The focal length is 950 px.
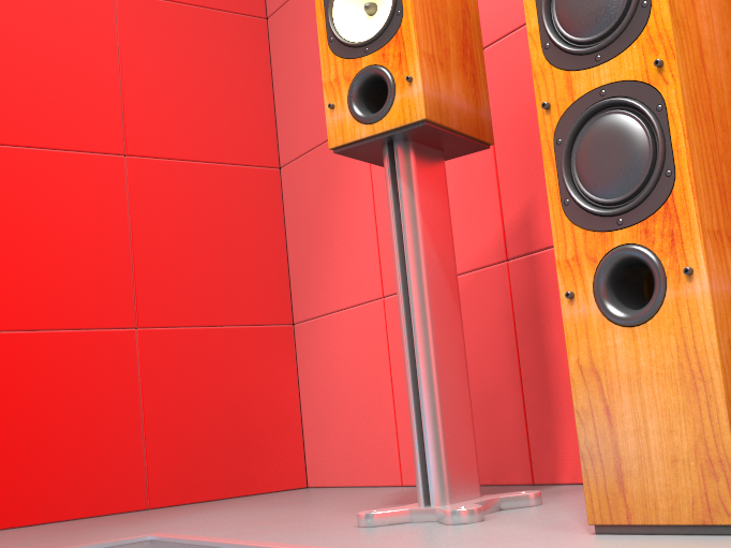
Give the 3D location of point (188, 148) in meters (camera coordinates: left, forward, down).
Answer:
(0.53, 2.87, -0.37)

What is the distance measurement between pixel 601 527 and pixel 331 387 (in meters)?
1.65

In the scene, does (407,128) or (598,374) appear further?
(407,128)

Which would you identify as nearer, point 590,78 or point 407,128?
point 590,78

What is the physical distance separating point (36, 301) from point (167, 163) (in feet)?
1.86

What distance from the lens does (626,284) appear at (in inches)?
46.8

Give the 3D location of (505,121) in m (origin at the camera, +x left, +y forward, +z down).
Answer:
(-0.32, 2.14, -0.34)

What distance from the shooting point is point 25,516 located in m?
2.42

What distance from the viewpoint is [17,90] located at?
2.63 m

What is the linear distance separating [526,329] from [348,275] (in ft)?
2.43

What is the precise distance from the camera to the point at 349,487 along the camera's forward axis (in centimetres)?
268

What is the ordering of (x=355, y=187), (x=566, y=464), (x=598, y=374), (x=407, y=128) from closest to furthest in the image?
(x=598, y=374)
(x=407, y=128)
(x=566, y=464)
(x=355, y=187)

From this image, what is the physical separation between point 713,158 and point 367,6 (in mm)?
734

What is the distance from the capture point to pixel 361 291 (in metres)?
2.63

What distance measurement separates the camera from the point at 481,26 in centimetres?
222

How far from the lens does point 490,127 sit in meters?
1.72

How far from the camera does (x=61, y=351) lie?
101 inches

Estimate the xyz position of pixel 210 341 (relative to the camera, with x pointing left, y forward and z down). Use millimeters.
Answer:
(452, 2791, 198)

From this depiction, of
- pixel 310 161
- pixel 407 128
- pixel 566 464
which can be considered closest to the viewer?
pixel 407 128

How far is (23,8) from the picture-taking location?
2680 millimetres

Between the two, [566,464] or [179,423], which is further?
[179,423]

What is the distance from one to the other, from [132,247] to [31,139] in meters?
0.39

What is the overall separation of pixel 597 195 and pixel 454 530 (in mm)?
530
